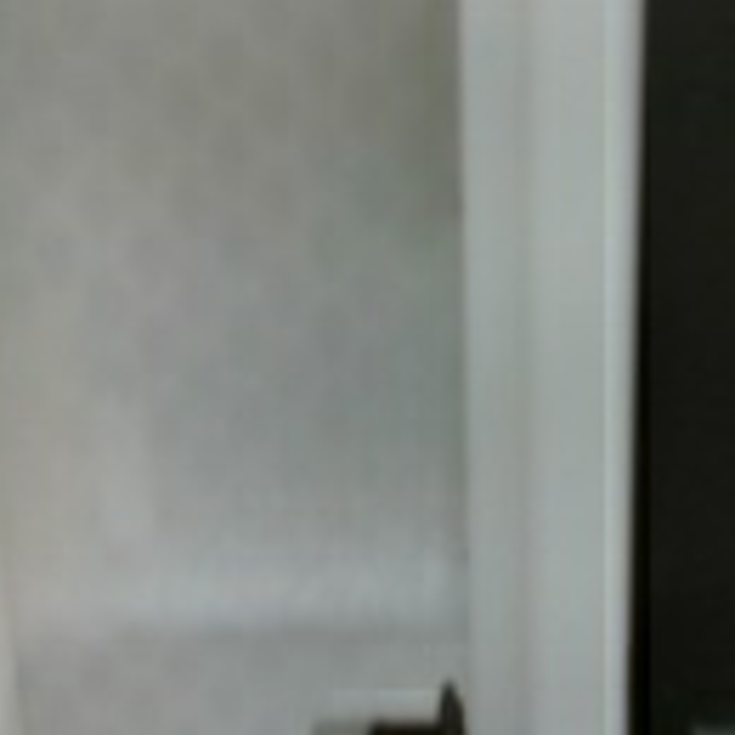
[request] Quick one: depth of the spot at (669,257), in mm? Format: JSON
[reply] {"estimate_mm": 153}
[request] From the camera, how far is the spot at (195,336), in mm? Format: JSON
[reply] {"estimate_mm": 142}
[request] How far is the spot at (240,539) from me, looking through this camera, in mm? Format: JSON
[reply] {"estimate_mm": 144}
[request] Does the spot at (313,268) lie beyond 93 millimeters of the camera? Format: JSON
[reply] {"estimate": true}
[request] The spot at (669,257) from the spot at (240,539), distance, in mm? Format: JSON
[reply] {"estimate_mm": 78}
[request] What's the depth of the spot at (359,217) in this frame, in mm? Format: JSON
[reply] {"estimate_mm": 136}
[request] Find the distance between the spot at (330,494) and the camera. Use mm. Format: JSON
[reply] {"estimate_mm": 141}
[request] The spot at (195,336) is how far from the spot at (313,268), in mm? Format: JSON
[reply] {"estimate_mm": 19}
